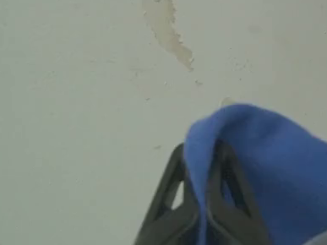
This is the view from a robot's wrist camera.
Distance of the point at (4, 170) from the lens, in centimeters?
Looks like 31.2 centimeters.
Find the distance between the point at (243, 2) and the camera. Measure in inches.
It's about 13.3 inches away.
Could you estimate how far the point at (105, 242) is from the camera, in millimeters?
314 millimeters or so.
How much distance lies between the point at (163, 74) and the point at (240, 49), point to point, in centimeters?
Looks like 6.6 centimeters.
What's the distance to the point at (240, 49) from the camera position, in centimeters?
33.6 centimeters or so.
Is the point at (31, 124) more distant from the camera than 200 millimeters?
yes
